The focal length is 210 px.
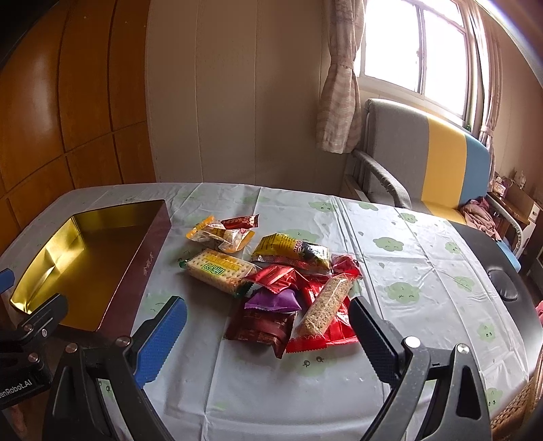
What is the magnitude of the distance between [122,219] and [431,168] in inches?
56.00

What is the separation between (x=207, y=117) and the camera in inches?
46.39

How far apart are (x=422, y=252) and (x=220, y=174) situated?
1.35m

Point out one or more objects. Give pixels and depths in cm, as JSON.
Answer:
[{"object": "cracker pack", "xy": [219, 271], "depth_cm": 25.5}, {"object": "sesame bar", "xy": [325, 307], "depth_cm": 19.6}, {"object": "yellow packet", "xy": [291, 251], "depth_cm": 28.3}, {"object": "tablecloth", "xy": [390, 271], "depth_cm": 30.0}, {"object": "purple packet", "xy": [273, 300], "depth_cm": 20.8}, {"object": "dark red pack", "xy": [261, 327], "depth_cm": 19.2}]

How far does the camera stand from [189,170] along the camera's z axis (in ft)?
4.66

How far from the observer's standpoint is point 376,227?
399 millimetres

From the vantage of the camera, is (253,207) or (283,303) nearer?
(283,303)

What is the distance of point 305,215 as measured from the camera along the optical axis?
1.369 ft

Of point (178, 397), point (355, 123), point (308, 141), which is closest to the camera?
point (178, 397)

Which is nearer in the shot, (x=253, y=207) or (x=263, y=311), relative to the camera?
(x=263, y=311)

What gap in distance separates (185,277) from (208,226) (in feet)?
0.30

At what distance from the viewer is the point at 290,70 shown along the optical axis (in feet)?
3.12

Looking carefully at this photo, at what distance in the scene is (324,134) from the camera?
3.234 feet

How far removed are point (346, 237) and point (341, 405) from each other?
0.29 m

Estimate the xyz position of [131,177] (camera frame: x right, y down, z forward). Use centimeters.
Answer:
(-91.8, -40.9, 116.7)

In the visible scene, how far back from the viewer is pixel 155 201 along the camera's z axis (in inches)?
13.69

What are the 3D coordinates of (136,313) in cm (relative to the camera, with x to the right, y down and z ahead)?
(-16.4, 9.6, 21.3)

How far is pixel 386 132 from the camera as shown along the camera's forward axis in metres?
0.87
